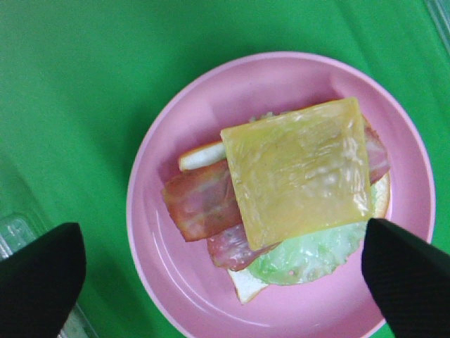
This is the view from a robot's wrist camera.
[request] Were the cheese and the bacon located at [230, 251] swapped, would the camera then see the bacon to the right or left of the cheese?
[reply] right
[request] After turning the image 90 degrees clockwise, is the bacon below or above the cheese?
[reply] above
